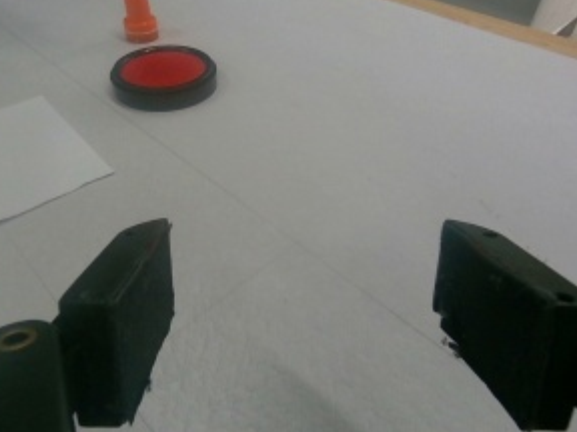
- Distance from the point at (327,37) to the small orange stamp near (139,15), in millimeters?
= 149
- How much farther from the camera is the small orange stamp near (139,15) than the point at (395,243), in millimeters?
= 135
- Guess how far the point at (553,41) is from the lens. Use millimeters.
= 418
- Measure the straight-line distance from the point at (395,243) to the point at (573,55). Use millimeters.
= 327
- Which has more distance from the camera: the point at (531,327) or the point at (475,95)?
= point at (475,95)
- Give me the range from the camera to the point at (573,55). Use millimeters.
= 399
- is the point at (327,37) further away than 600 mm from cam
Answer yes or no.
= No.
